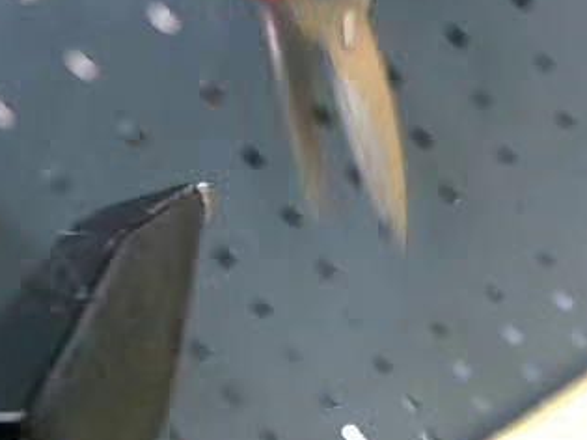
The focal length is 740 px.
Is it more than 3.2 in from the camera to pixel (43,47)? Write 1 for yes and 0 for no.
1
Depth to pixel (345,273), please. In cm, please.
About 25.3 cm
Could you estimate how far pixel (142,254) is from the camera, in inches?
About 3.3 in
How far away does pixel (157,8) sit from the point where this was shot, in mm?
About 197 mm
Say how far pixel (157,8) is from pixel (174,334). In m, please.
About 0.126 m
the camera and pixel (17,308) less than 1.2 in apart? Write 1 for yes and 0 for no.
0
